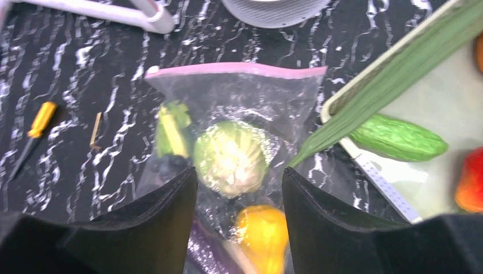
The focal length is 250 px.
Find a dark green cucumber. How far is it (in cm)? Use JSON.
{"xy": [389, 135], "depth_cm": 28.9}
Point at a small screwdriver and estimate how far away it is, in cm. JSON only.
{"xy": [47, 108], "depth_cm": 43.3}
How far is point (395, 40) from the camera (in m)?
0.34
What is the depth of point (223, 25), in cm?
39.6
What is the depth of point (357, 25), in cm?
35.2
